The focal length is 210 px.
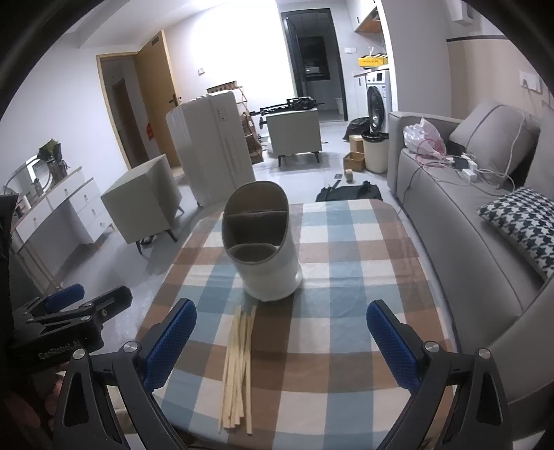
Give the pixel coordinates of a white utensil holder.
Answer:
[265, 242]

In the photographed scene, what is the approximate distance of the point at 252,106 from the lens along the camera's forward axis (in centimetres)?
241.7

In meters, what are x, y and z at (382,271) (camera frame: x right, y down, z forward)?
(0.191, 0.060, 0.377)

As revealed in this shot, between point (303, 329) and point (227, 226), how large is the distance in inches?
8.26

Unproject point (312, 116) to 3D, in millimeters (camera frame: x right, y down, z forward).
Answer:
(233, -993, 1496)

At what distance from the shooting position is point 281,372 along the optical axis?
0.883ft

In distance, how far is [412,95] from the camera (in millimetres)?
1099

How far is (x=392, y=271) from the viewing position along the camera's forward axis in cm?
37.1

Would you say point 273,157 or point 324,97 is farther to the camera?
point 324,97

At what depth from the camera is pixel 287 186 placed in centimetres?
151.1

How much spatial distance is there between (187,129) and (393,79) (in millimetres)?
1472

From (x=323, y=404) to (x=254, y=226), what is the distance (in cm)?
29.0

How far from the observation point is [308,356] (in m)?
0.283

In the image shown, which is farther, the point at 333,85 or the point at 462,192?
the point at 333,85

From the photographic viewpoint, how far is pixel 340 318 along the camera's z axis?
32.4 cm

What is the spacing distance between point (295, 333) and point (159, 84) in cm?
318.3

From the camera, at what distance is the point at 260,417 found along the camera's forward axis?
8.56 inches

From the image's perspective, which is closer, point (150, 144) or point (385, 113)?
point (385, 113)
